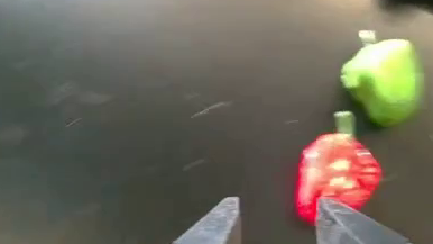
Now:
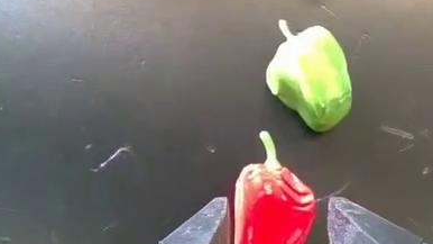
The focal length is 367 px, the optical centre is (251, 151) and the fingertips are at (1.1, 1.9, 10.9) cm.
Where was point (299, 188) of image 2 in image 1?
[367, 160]
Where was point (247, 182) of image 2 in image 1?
[319, 148]
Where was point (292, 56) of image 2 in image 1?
[371, 59]
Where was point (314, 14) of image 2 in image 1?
[389, 32]
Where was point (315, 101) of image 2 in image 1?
[388, 98]
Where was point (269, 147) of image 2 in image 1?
[345, 125]
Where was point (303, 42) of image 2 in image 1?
[384, 49]
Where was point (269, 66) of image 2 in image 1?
[346, 65]
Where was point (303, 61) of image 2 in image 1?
[383, 63]
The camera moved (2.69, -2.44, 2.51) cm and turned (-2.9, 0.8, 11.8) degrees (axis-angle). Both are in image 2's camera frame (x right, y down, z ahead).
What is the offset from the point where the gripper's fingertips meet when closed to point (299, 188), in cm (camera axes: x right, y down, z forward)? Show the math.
Same point in image 1: (367, 160)
Lens distortion: small
Corrected for the turn = (367, 160) rotated by (2.9, -0.8, -11.8) degrees = (359, 118)
Parallax in y = 118 - 188 = -70 px
Pixels from centre = 118 - 151 = -33 px
Depth = (focal length × move down - pixels from centre × move ahead) / parallax = (367 × (-2.44) - (-33) × 2.51) / (-70) = (-895.48 - (-82.83)) / (-70) = -812.65 / (-70) = 11.6 cm
Right of the camera = (x - centre x) × depth / focal length = (299 - 251) × 11.6 / 367 = 1.5 cm
Down from the camera = (y - centre y) × depth / focal length = (188 - 151) × 11.6 / 367 = 1.2 cm
Offset = (right, down, depth) - fingertips = (1.5, 1.2, 11.6) - (1.1, 1.9, 10.9) = (0.4, -0.7, 0.7) cm
Between the fingers? maybe
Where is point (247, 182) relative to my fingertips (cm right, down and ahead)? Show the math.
Same point in image 1: (319, 148)
Lens distortion: small
Corrected for the turn = (319, 148) rotated by (2.9, -0.8, -11.8) degrees = (310, 116)
Parallax in y = 116 - 182 = -66 px
Pixels from centre = 116 - 151 = -35 px
Depth = (focal length × move down - pixels from centre × move ahead) / parallax = (367 × (-2.44) - (-35) × 2.51) / (-66) = (-895.48 - (-87.85)) / (-66) = -807.63 / (-66) = 12.2 cm
Right of the camera = (x - centre x) × depth / focal length = (247 - 251) × 12.2 / 367 = -0.1 cm
Down from the camera = (y - centre y) × depth / focal length = (182 - 151) × 12.2 / 367 = 1.0 cm
Offset = (right, down, depth) - fingertips = (-0.1, 1.0, 12.2) - (1.1, 1.9, 10.9) = (-1.2, -0.9, 1.3) cm
Between the fingers? maybe
